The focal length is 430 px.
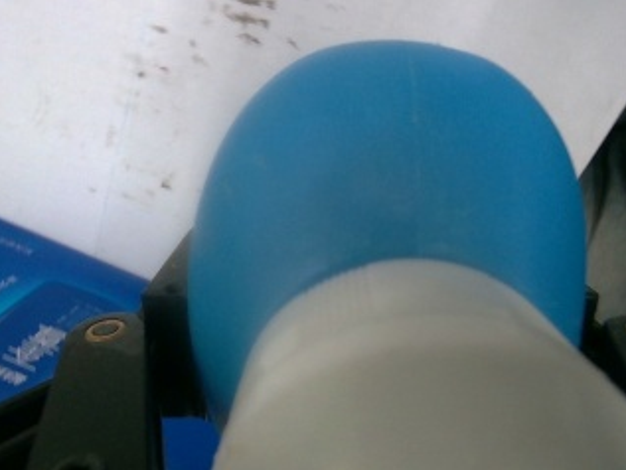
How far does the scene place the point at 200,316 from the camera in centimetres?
9.0

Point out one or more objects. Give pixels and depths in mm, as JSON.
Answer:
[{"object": "bottle", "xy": [390, 184], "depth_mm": 80}]

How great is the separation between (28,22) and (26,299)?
0.598 feet

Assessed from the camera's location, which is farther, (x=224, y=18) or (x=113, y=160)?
(x=113, y=160)

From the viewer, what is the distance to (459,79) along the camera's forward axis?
0.292 feet

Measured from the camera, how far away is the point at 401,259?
76mm

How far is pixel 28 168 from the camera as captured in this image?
0.31 metres

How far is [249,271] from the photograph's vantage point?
0.08 metres

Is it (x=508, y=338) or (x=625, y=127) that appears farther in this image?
(x=625, y=127)

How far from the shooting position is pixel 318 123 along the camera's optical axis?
8.4 centimetres

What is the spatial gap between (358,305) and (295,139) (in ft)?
0.12

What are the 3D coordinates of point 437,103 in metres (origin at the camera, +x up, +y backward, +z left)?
(0.026, -0.085, -0.025)

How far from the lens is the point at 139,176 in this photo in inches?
12.13

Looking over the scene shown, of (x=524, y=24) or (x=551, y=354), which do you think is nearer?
(x=551, y=354)

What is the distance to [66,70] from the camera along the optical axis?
28.8 cm

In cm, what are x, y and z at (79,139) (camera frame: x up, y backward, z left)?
(6.9, -30.3, 16.7)

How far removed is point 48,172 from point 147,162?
0.08 m

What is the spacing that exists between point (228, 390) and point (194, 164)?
0.784 feet
